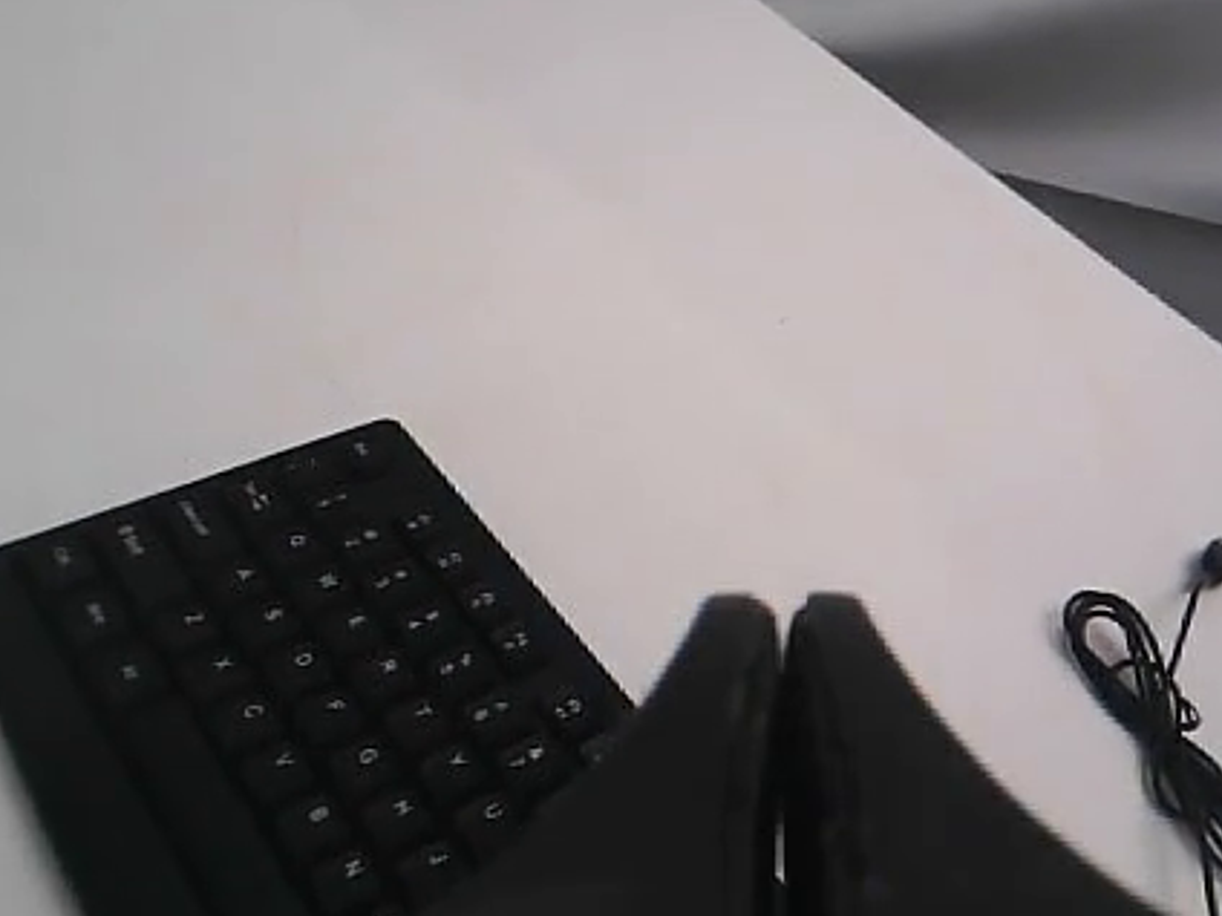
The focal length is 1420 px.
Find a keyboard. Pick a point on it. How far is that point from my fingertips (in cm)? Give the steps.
Where the fingertips would meet: pixel (777, 769), depth: about 12.0 cm
Keyboard: pixel (289, 698), depth: about 40.1 cm
Ahead = object depth - fingertip depth = 40.1 - 12.0 = 28.1 cm
Right of the fingertips: about -13.3 cm
Down from the fingertips: about 5.8 cm
Straight-line distance = sqrt(ahead^2 + right^2 + down^2) = sqrt(28.1^2 + (-13.3)^2 + 5.8^2) = 31.6 cm
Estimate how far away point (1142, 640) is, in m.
0.51
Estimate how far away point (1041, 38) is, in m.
1.01
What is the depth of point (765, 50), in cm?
84.7
